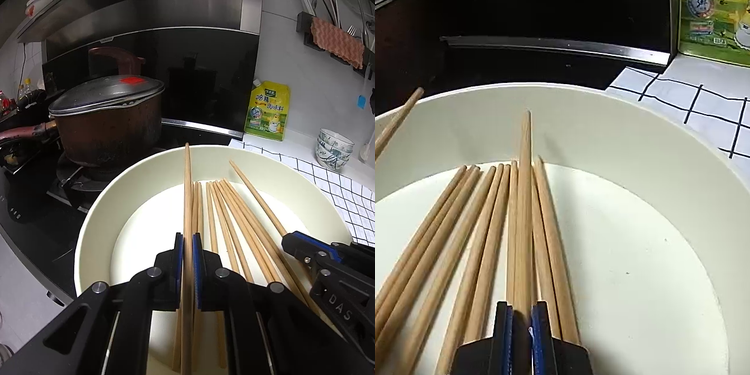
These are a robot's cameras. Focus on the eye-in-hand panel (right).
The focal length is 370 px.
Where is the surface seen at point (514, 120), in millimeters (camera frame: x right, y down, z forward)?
(-31, -44, 237)

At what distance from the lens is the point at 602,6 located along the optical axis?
0.412 m

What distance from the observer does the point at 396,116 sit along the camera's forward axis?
0.660 ft

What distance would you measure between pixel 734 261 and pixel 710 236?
0.87 inches

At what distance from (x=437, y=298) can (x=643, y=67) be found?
346 millimetres

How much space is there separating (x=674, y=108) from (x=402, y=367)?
0.293 metres

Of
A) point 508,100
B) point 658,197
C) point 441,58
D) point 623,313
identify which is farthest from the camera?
point 441,58

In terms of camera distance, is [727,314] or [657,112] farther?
[657,112]

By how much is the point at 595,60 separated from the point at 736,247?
1.133ft

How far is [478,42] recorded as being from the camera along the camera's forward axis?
0.533 metres

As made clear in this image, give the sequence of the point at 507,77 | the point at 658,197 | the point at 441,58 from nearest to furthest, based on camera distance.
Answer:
1. the point at 658,197
2. the point at 441,58
3. the point at 507,77

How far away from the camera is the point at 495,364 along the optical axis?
0.266 ft

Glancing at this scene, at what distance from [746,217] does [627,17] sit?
0.340 meters

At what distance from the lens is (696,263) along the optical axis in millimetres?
182

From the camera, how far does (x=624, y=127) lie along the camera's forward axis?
204mm

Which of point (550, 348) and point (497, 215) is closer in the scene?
point (550, 348)

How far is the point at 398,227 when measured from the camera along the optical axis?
0.735ft

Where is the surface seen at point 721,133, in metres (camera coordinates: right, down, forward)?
(0.135, -0.048, 0.293)

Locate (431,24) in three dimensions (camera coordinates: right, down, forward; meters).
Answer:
(-0.111, -0.147, 0.290)

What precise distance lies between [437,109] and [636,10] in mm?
282

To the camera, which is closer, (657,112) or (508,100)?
(657,112)

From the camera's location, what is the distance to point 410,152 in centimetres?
24.2

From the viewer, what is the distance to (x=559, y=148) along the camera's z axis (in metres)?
0.239
